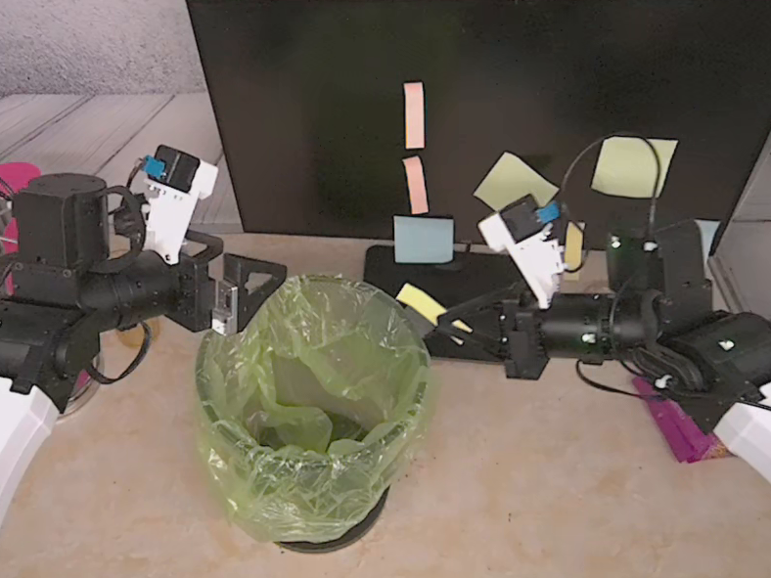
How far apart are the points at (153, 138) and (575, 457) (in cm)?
75.9
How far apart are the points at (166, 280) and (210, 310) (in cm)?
4.4
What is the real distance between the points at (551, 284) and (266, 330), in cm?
32.3
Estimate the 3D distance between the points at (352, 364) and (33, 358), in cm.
43.6
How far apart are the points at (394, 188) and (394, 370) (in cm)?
22.8
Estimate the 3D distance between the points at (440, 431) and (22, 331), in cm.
63.9
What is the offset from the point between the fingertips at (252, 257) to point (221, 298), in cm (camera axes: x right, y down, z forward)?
-1.7, 3.7, -8.7
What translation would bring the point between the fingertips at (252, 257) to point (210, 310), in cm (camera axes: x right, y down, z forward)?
-2.7, 4.7, -8.1
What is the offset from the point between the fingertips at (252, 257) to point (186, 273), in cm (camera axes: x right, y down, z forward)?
-4.5, 1.6, -9.6
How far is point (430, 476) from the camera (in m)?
0.951
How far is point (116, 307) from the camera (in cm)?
57.9
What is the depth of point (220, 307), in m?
0.617
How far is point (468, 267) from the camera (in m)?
1.131
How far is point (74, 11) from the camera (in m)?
0.982
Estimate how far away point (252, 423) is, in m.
0.905
